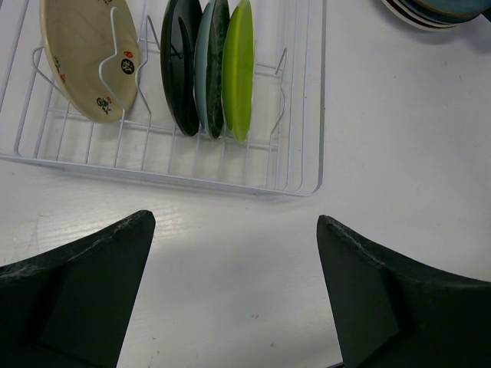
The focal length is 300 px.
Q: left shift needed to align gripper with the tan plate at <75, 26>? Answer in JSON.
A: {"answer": true}
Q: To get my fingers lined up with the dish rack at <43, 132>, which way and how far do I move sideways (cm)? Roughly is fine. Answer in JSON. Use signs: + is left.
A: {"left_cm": 23}
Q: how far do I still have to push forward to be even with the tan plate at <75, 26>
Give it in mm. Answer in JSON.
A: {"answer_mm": 208}
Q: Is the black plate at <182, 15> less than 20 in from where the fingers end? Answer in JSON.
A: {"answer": true}
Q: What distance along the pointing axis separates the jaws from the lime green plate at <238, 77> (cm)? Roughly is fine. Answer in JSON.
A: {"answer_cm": 17}
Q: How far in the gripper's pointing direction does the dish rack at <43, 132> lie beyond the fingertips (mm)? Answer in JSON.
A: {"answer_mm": 183}
